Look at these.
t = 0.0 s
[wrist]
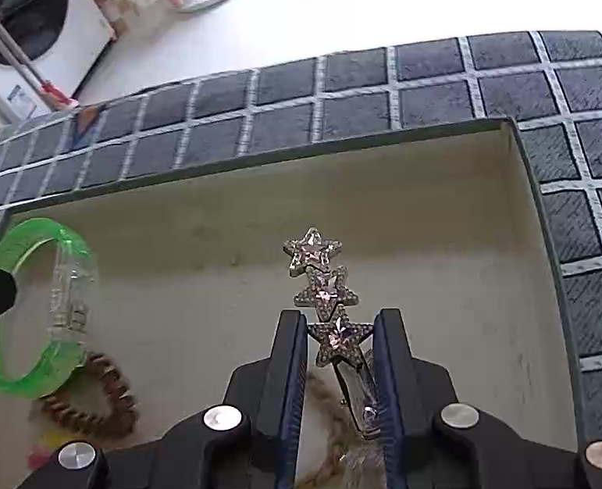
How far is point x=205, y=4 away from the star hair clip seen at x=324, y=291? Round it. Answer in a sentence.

The direct distance between point x=205, y=4 and the star hair clip seen at x=324, y=291 works out to 1.67 m.

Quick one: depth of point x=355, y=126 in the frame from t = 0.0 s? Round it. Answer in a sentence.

Along the camera's viewing axis, point x=355, y=126 in the frame from t = 0.0 s is 0.24 m out.

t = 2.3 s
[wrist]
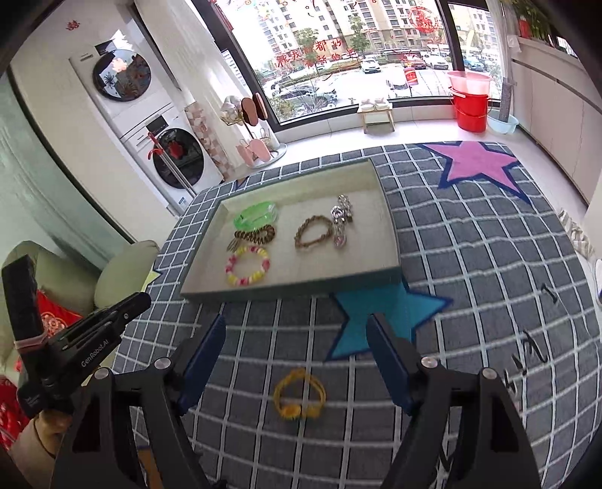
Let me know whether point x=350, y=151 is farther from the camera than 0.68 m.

nope

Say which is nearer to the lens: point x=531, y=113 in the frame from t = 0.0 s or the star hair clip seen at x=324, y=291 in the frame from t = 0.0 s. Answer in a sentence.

Of point x=531, y=113 in the frame from t = 0.0 s and the star hair clip seen at x=324, y=291 in the frame from t = 0.0 s, the one in front from the camera's view is the star hair clip seen at x=324, y=291 in the frame from t = 0.0 s.

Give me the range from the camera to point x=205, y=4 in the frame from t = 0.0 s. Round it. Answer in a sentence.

The distance between the lens and point x=205, y=4 in the frame from t = 0.0 s is 1.52 m.

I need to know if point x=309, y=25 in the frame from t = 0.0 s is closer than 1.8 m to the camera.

yep

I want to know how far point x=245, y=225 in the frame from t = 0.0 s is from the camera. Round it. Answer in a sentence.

From the lens, point x=245, y=225 in the frame from t = 0.0 s is about 0.22 m away.

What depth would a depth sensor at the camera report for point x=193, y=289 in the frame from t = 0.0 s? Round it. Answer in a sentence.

Measured from the camera, point x=193, y=289 in the frame from t = 0.0 s is 0.22 m away.

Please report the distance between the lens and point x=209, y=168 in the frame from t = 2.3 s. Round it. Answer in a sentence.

The camera is separated from point x=209, y=168 in the frame from t = 2.3 s by 1.75 m.

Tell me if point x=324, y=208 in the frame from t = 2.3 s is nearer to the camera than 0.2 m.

nope

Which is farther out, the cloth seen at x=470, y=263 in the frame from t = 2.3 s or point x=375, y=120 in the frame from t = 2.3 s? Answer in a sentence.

Ranking the cloth seen at x=470, y=263 in the frame from t = 2.3 s and point x=375, y=120 in the frame from t = 2.3 s by depth, the farther comes out as point x=375, y=120 in the frame from t = 2.3 s.

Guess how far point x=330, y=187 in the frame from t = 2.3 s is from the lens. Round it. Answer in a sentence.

The camera sees point x=330, y=187 in the frame from t = 2.3 s at a depth of 0.36 m.

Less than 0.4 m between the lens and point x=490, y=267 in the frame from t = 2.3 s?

yep

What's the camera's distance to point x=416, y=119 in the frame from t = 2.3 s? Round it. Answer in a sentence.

Point x=416, y=119 in the frame from t = 2.3 s sits 1.46 m from the camera.

